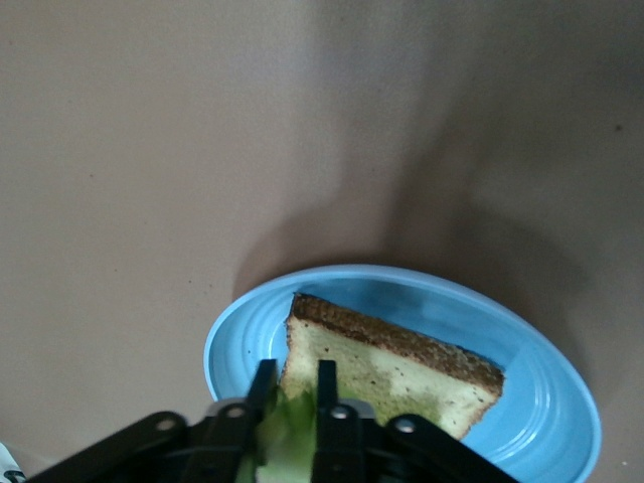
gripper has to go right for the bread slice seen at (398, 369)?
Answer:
yep
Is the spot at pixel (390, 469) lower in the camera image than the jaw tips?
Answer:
yep
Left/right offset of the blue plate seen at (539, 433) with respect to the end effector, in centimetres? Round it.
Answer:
right 12
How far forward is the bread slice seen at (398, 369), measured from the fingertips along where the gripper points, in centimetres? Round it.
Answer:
3
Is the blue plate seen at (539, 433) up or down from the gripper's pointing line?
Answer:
down
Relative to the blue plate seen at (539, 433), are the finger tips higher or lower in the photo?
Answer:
higher
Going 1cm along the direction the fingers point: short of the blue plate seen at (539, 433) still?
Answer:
yep
